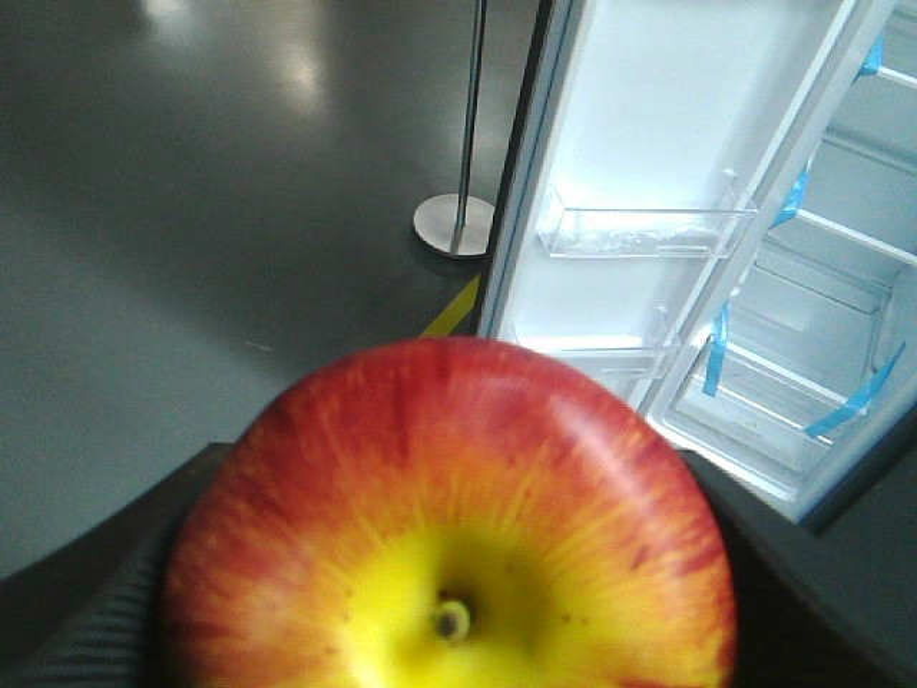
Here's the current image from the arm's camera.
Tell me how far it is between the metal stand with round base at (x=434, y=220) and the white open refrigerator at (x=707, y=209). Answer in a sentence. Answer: Going straight from the metal stand with round base at (x=434, y=220) to the white open refrigerator at (x=707, y=209) covers 44.7 inches.
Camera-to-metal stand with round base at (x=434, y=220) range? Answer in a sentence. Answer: Seen from the camera, the metal stand with round base at (x=434, y=220) lies at a depth of 79.5 inches.
